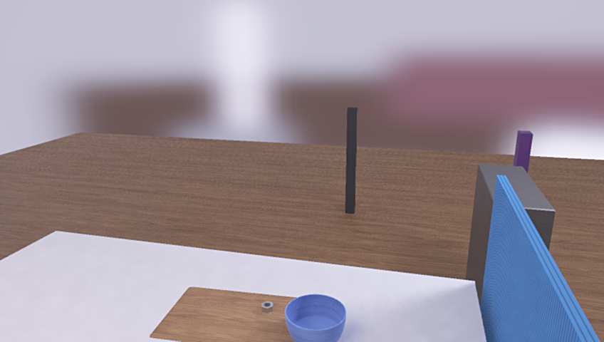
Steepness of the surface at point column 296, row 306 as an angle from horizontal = 83 degrees
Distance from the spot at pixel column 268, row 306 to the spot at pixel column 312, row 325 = 127 millimeters
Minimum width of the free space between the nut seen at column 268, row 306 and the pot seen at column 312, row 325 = 64 millimeters
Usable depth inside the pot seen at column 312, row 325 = 51 millimeters
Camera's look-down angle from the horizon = 17 degrees
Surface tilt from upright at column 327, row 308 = 12 degrees
